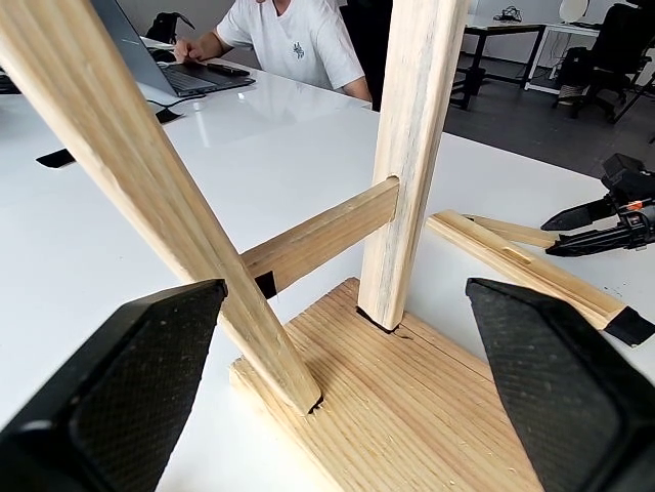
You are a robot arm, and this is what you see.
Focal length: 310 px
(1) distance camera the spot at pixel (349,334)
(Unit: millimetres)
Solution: 253
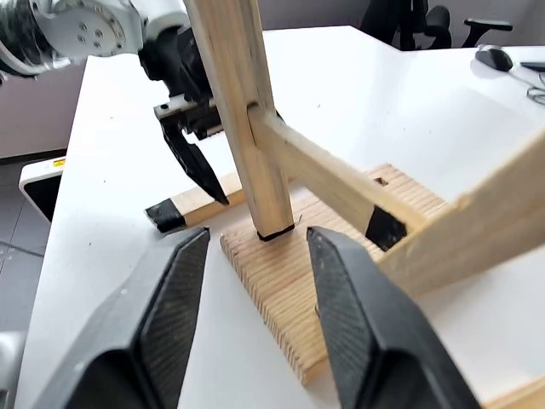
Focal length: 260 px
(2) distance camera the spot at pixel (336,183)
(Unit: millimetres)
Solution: 131
